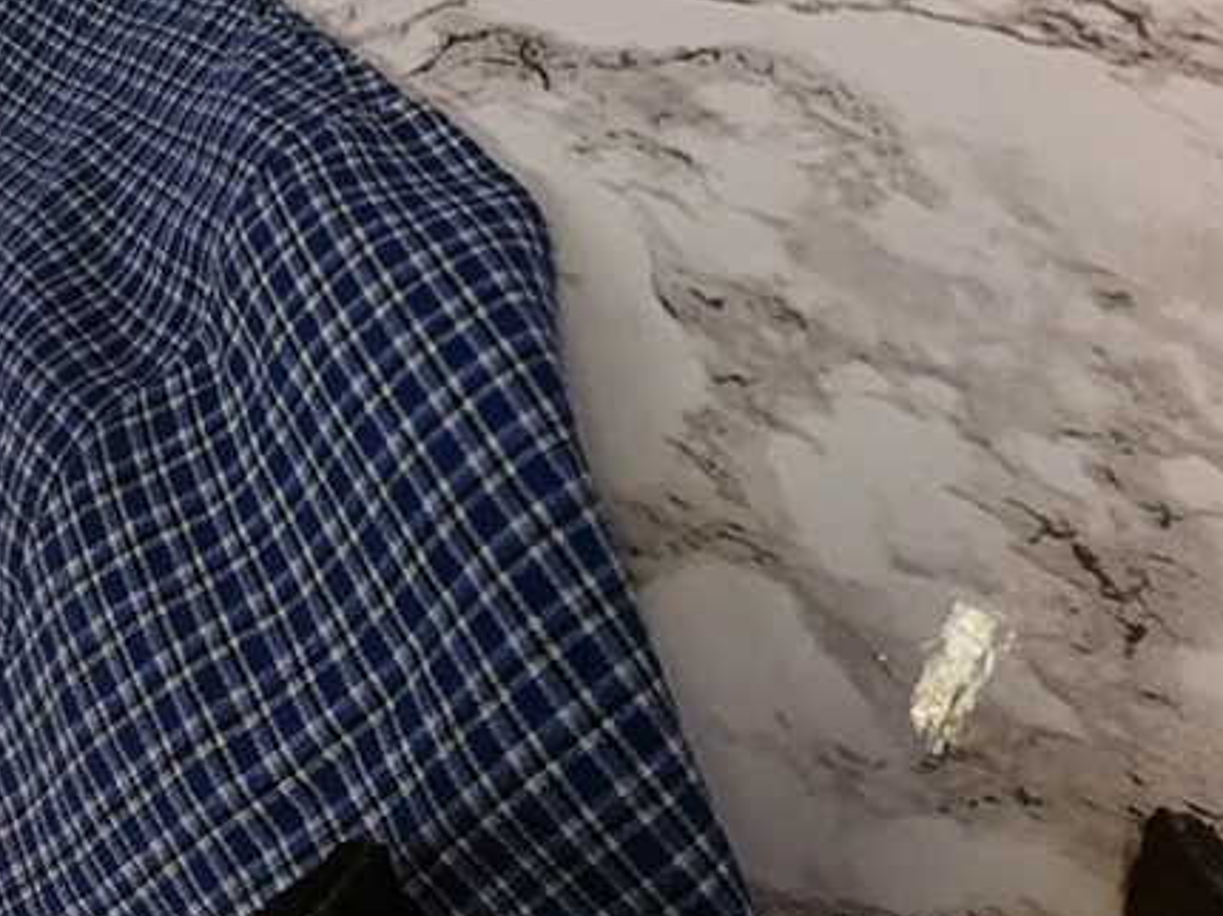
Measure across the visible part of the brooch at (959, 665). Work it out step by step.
Physical size: about 1.7 cm
Edges: (921, 741), (988, 610)
Size in the image = sqrt((988 - 921)^2 + (741 - 610)^2) = 147 px
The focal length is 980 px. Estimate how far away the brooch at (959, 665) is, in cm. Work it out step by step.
Distance = focal length * physical size / size in the image = 980 * 1.7 / 147 = 11.3 cm
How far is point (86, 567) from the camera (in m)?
0.106
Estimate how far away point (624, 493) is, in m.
0.120
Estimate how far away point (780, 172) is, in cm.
13.6
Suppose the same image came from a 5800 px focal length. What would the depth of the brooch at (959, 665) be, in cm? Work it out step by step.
Distance = focal length * physical size / size in the image = 5800 * 1.7 / 147 = 67.1 cm
